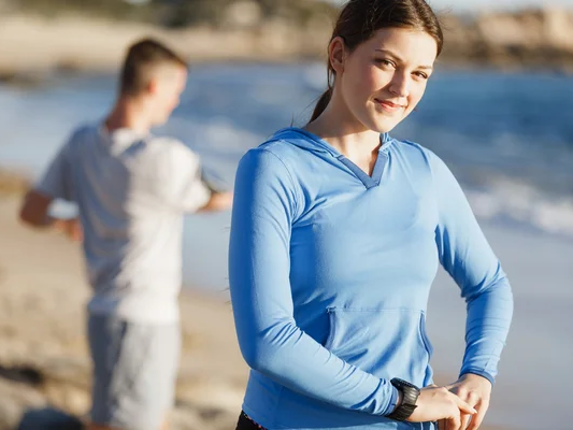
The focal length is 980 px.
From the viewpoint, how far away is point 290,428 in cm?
186

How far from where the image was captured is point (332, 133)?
1.94 metres

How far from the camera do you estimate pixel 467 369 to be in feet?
6.51

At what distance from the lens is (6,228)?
33.1ft

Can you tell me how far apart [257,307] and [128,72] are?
2101 mm

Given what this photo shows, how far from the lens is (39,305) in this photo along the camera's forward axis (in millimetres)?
7200

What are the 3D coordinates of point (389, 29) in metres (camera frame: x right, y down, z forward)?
(0.19, -0.35, 1.86)

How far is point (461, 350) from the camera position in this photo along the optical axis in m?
6.40

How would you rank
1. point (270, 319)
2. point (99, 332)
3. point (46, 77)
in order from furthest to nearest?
point (46, 77)
point (99, 332)
point (270, 319)

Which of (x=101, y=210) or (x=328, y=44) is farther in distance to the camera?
(x=101, y=210)

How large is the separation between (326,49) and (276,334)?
0.70 meters

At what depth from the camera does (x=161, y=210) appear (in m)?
3.55

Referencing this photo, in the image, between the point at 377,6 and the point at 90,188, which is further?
the point at 90,188

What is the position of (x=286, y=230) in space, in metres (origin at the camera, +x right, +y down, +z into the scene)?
(0.00, 0.03, 1.78)

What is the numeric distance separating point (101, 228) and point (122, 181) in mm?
187

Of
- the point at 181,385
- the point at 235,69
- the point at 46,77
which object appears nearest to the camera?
the point at 181,385

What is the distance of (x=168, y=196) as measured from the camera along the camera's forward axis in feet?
11.6

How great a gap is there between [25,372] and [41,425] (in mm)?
1006

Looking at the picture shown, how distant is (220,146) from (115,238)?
14.6 m

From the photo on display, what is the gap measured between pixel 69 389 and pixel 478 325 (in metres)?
3.60

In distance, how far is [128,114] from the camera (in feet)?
11.9

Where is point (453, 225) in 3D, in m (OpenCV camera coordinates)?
(0.34, 0.02, 2.02)
